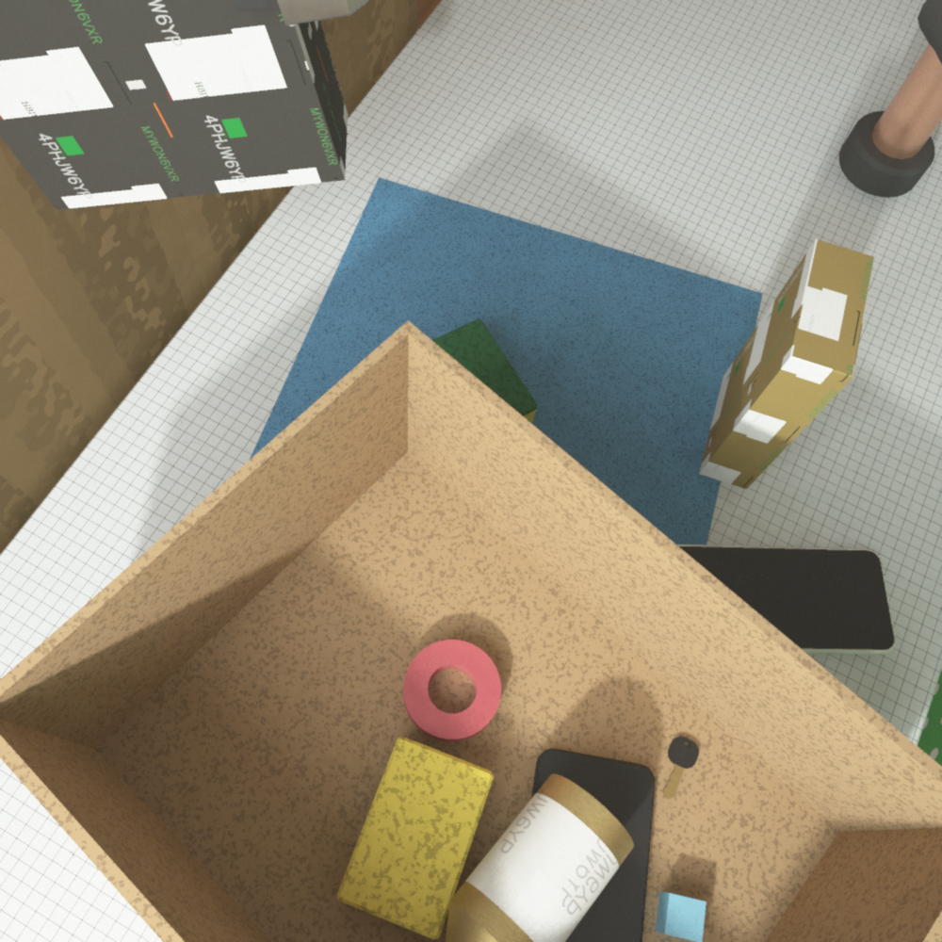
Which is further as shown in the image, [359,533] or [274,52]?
[359,533]

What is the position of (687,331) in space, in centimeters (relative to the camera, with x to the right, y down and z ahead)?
(17.5, -11.3, 72.9)

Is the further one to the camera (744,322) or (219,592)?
(744,322)

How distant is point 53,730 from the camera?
1.647 feet

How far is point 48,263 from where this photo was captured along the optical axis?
2.656 feet

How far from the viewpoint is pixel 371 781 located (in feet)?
1.897

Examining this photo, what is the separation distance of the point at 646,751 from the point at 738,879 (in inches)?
3.69

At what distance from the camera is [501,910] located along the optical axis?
0.487m

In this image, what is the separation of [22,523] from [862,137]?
909 mm

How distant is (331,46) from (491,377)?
635 mm

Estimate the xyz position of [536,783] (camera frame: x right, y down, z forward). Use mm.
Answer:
(42, 200, 577)

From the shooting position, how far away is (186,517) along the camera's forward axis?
46.4 centimetres

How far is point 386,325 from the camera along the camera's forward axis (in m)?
0.712

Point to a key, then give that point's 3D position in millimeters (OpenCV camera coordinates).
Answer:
(679, 762), at (137, 191, 592)

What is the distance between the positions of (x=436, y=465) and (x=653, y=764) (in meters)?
0.249

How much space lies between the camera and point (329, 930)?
1.785 ft

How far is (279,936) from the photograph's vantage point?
54.1cm

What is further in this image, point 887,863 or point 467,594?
point 467,594
